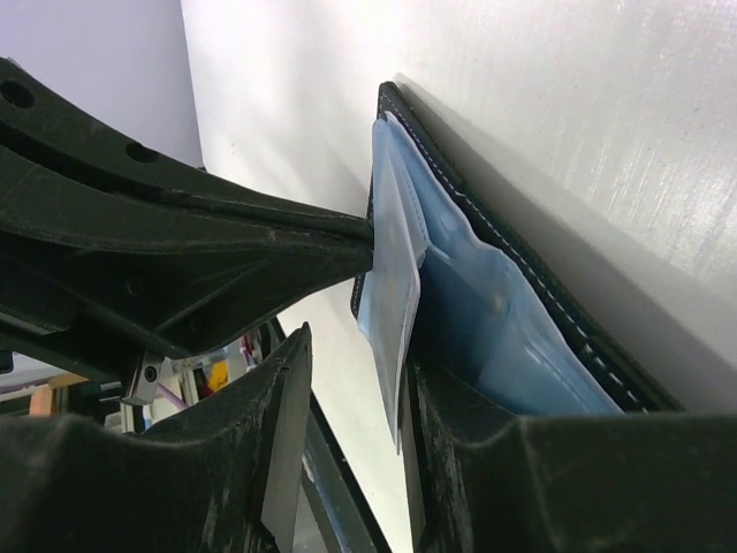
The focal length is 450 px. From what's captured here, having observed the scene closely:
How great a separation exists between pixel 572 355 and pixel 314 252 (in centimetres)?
8.8

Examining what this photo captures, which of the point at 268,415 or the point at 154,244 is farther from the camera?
the point at 154,244

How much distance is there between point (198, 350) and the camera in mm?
171

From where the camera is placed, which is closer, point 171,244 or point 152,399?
point 171,244

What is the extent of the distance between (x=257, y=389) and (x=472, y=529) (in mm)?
54

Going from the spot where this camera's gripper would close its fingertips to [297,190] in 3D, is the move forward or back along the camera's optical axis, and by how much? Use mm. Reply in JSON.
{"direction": "forward", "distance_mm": 108}

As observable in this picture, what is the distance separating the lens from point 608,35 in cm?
7.6

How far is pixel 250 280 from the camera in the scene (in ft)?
0.522

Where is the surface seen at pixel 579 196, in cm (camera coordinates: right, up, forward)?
(4.1, 1.6, 8.8)

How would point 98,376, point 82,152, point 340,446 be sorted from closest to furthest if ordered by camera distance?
point 82,152
point 98,376
point 340,446

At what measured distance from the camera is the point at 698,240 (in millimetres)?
70

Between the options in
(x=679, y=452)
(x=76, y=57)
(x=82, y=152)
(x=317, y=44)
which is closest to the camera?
(x=679, y=452)

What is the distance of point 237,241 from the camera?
0.139m

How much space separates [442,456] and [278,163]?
251 mm

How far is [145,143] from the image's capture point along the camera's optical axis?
0.650 m

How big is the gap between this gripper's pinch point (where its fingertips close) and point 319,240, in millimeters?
34

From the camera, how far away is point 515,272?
0.095 meters

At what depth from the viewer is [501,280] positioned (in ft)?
0.326

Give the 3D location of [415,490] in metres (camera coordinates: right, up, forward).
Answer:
(0.009, -0.044, 0.094)

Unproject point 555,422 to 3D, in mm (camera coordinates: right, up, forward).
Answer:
(14, -11, 34)

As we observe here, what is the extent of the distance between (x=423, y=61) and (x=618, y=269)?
0.259 ft

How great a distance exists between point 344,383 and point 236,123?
24.9 cm

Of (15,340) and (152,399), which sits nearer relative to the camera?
(15,340)

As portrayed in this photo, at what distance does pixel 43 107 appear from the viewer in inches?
4.89

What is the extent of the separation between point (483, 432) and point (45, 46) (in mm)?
698

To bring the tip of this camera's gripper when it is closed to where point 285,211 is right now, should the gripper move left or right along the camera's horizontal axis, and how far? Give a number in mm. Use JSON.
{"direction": "left", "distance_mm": 23}

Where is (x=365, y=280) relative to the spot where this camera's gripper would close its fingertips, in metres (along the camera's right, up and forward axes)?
(0.004, 0.019, 0.023)
